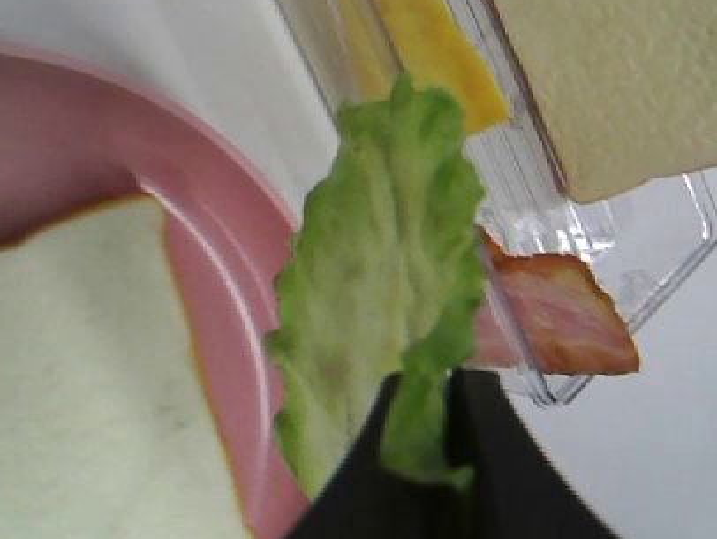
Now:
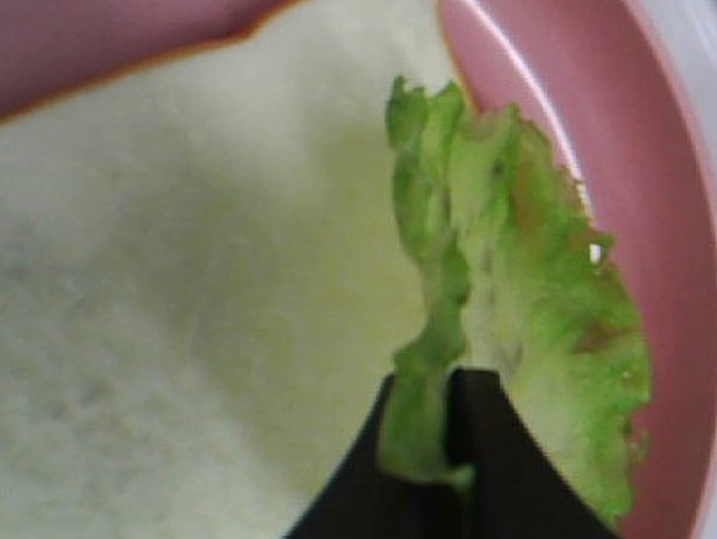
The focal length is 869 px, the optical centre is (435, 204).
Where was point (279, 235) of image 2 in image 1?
[25, 380]
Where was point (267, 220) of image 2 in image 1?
[17, 368]
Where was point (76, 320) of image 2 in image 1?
out of view
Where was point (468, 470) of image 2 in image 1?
on the gripper
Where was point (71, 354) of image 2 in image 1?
out of view
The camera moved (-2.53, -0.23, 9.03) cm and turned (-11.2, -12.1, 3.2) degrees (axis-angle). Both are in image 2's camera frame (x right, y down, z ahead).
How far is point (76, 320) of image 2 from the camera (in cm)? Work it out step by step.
Match in image 1: out of view, so can't triangulate
Estimated depth ≈ 13.3 cm
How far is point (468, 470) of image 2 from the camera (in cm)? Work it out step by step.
Match in image 1: it moves with the camera, so can't triangulate
Estimated depth ≈ 9.1 cm
